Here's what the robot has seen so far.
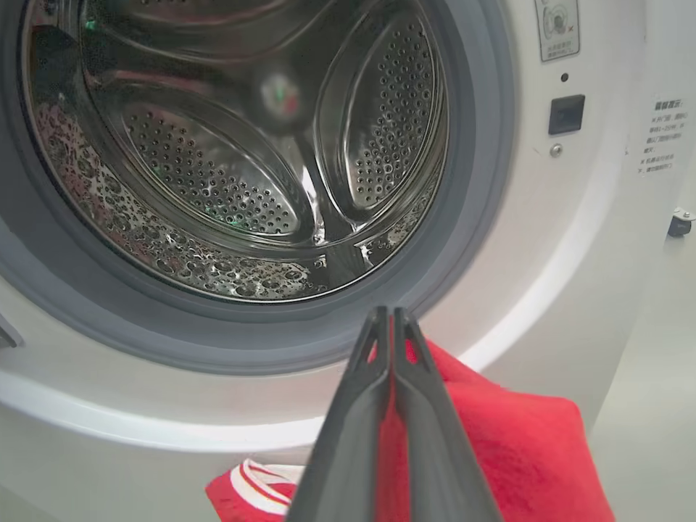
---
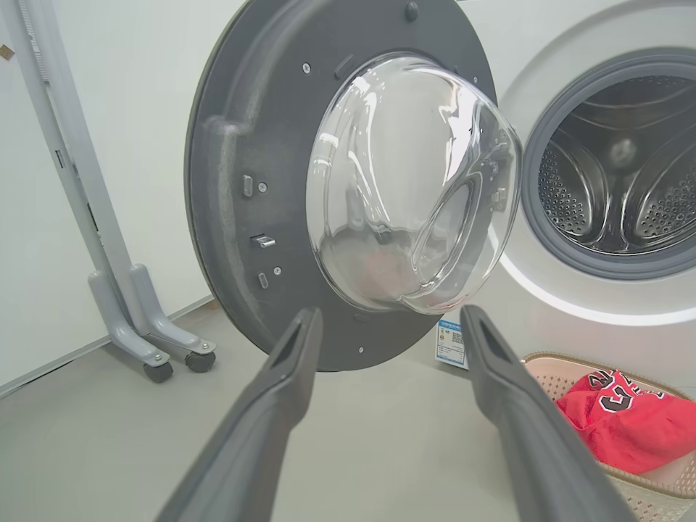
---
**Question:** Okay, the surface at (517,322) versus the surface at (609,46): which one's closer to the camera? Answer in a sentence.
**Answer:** The surface at (609,46) is closer to the camera.

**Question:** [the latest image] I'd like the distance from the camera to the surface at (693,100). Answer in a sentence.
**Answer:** It's roughly 16.5 in from the lens.

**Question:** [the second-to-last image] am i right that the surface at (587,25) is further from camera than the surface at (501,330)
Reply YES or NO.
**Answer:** NO

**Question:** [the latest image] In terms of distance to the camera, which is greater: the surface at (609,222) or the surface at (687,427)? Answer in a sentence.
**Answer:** The farther one is the surface at (609,222).

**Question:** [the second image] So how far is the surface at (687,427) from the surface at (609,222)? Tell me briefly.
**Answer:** 13.5 in or so.

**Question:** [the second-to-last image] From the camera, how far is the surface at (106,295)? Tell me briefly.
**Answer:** 10.2 in, roughly.

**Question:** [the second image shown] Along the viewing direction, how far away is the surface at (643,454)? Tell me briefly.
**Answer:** Maybe 13.4 in.

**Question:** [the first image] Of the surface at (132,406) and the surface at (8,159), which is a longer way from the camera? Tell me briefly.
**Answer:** Farther: the surface at (132,406)

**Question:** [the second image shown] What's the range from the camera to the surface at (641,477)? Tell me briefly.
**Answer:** Close to 13.6 in.

